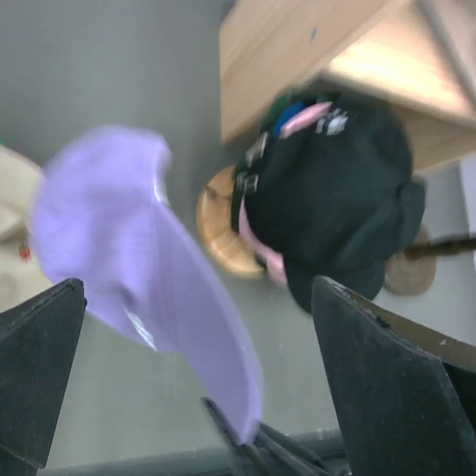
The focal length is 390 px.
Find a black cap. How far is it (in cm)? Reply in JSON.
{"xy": [334, 200], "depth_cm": 33.9}
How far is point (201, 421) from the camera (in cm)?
49.8
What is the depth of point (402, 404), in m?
0.082
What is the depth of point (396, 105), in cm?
76.3
